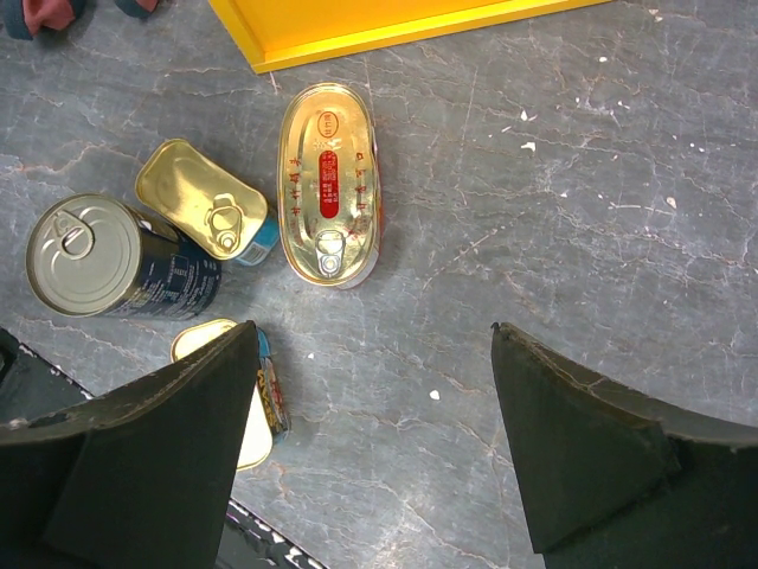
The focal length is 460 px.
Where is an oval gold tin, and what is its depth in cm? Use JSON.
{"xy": [187, 189], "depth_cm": 33.1}
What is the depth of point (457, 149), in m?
0.36
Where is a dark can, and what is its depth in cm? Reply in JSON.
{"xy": [103, 257], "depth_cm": 27.2}
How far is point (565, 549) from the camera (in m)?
0.09
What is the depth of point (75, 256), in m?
0.27
